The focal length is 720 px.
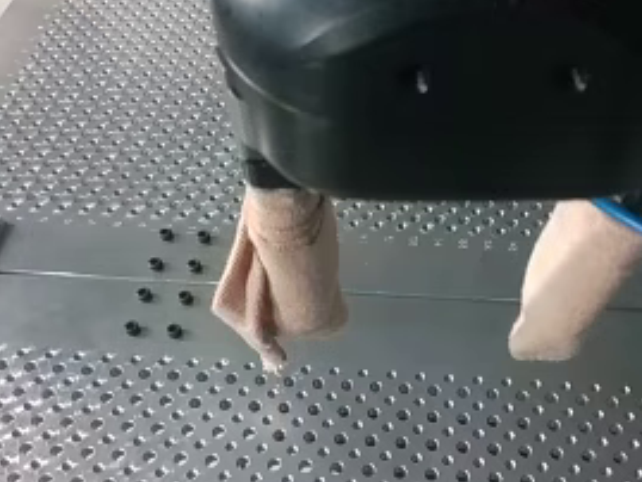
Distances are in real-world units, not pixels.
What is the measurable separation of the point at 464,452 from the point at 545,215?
0.227 meters

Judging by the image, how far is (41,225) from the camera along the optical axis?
624 millimetres

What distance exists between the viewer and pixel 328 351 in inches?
20.52

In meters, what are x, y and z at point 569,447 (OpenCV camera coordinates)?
(0.162, 0.135, 0.457)

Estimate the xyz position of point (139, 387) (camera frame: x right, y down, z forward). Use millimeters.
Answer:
(-124, 102, 513)

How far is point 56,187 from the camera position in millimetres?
653

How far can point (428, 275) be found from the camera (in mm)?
561

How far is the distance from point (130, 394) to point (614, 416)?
330 millimetres

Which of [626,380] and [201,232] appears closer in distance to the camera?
[626,380]

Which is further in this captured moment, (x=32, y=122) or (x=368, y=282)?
(x=32, y=122)

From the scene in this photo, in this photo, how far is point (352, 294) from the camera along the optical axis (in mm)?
553

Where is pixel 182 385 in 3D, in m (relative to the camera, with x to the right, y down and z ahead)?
(-0.095, 0.100, 0.513)

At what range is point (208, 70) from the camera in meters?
0.748

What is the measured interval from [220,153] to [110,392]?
9.66 inches

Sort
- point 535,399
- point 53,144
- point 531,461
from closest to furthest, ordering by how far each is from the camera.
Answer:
point 531,461 → point 535,399 → point 53,144

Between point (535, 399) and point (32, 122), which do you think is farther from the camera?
point (32, 122)

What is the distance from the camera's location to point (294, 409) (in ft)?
1.615

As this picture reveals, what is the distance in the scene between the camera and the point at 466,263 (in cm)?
56.6

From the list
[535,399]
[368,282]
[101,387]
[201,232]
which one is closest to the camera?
[535,399]

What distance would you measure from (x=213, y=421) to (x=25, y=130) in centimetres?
36.7

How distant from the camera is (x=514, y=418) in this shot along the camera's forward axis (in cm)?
47.3

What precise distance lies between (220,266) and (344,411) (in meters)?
0.164

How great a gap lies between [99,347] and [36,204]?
0.550 feet
